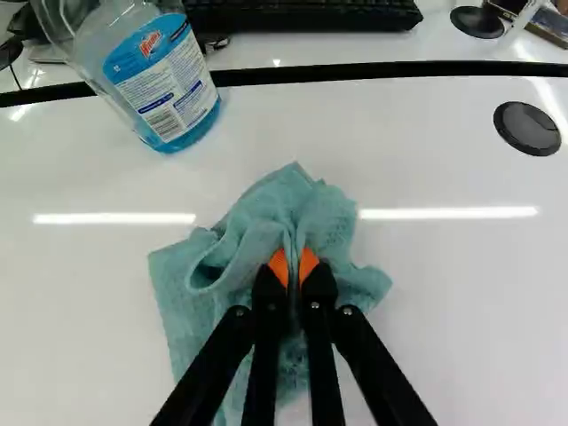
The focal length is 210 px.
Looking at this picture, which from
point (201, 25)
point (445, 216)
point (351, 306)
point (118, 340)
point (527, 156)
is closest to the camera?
point (351, 306)

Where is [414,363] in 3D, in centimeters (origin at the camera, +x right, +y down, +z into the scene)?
(10.9, 12.8, 18.6)

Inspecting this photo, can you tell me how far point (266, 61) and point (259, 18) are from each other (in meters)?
0.068

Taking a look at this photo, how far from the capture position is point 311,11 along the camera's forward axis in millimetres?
305

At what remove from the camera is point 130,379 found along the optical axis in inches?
7.25

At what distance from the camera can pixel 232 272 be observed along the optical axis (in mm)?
153

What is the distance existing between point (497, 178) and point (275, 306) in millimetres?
299

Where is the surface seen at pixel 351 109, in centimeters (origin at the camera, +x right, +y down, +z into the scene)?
(8.1, -14.9, 28.2)

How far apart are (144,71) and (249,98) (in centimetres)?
13.7

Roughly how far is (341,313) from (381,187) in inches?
6.74

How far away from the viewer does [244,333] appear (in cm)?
11.5

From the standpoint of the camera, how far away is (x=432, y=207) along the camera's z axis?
23.5cm

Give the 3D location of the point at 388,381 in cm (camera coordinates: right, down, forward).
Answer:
(4.0, 6.7, 8.7)

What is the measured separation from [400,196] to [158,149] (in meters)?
0.290

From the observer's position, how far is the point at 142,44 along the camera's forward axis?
0.551 feet

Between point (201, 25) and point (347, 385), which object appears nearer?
point (347, 385)

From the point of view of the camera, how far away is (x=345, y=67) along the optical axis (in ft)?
1.007

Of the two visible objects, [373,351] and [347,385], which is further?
[347,385]

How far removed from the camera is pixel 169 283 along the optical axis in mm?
199

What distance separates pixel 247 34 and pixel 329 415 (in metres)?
0.455

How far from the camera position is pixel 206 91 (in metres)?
0.241

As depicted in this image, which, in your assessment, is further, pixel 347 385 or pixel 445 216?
pixel 445 216

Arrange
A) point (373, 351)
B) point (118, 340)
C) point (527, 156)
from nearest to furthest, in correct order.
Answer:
point (373, 351)
point (118, 340)
point (527, 156)
